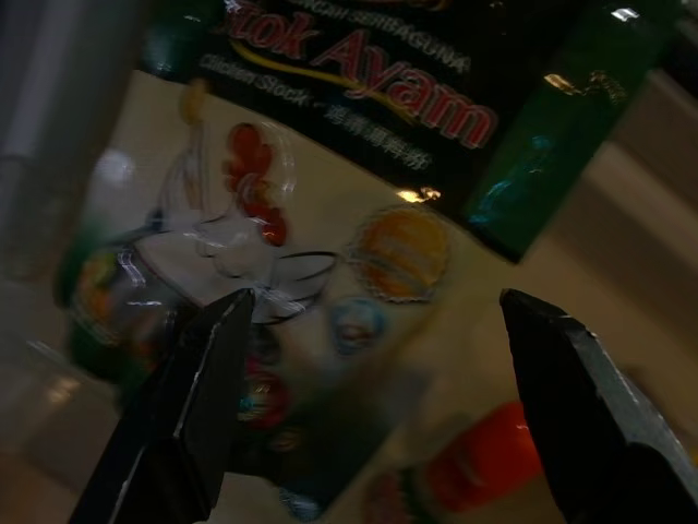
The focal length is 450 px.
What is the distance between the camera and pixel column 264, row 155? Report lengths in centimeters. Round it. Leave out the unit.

12

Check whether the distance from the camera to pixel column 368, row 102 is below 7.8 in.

yes

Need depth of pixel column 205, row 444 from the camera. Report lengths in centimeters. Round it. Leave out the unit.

7

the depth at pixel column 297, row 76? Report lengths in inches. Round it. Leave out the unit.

5

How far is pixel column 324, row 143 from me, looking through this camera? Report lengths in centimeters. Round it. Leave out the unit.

12

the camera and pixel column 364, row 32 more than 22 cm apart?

no

